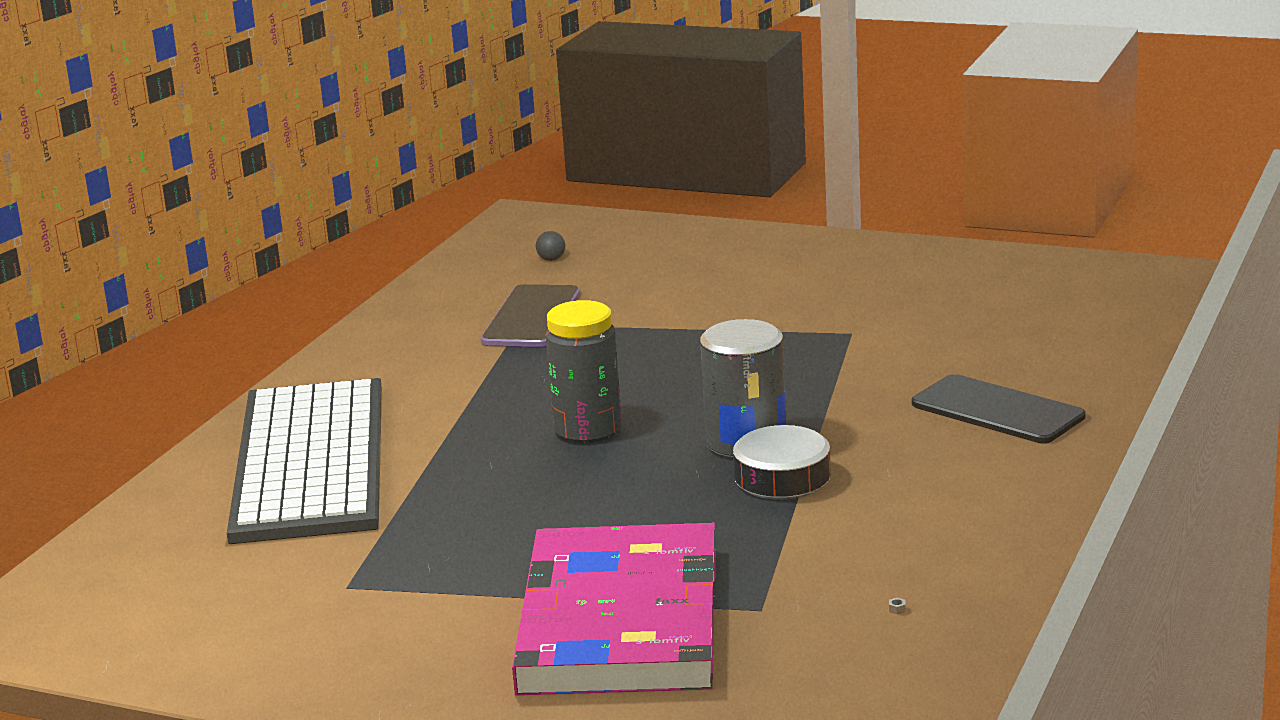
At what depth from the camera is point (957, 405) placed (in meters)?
2.103

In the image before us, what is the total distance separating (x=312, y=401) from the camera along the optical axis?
7.183 feet

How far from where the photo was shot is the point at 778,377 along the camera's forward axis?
2026 mm

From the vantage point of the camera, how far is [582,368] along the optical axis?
2.061m

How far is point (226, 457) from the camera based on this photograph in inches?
83.41

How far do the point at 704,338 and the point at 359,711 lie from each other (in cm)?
51.1

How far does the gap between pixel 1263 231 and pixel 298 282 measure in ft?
10.306

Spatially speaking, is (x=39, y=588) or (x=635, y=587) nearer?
(x=635, y=587)

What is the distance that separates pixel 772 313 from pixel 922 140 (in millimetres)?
3382

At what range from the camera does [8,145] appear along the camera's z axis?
4411mm

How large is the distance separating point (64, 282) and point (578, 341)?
277.7 centimetres

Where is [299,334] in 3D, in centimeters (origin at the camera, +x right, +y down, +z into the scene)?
(-71.4, -5.3, 474.4)

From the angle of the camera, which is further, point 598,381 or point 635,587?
point 598,381

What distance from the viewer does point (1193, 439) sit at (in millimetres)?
1913

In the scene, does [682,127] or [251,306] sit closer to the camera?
[251,306]

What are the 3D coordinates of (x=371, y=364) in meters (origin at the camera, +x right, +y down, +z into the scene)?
(-0.273, 0.005, 2.298)

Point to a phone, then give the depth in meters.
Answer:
(527, 315), 2.370 meters

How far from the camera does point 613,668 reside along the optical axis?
1.693m
